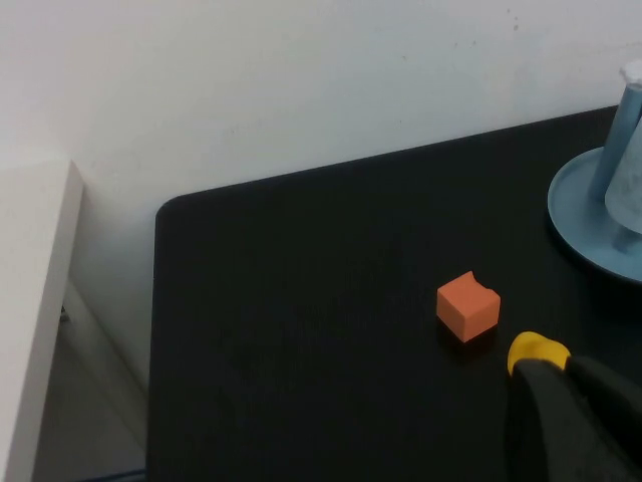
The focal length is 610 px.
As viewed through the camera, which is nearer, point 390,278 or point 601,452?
point 601,452

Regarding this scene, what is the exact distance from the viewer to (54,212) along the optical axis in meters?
0.625

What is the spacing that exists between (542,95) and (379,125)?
7.80 inches

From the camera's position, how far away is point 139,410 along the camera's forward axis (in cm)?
98.2

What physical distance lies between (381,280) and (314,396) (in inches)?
5.57

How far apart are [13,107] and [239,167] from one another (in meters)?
0.244

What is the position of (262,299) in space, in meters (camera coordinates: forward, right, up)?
(0.598, -0.060, -0.052)

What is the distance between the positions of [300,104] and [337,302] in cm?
24.0

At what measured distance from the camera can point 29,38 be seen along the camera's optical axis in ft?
1.929

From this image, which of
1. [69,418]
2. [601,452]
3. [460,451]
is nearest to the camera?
[601,452]

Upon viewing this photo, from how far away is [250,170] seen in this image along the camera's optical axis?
0.738 m

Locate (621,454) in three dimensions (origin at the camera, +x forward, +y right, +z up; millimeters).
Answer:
(81, 39, -27)

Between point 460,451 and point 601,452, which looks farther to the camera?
point 460,451

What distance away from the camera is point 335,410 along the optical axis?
501 millimetres

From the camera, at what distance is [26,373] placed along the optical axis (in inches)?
18.98

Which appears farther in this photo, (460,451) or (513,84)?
(513,84)

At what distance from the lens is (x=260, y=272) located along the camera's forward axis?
0.626 metres

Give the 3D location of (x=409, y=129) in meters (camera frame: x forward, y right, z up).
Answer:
(0.735, 0.104, 0.142)

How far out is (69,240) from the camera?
63.4cm

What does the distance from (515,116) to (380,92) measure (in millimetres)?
179

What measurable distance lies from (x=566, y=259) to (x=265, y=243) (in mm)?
303

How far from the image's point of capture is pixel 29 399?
1.567ft

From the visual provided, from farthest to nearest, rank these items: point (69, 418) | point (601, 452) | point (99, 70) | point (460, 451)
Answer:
point (69, 418), point (99, 70), point (460, 451), point (601, 452)
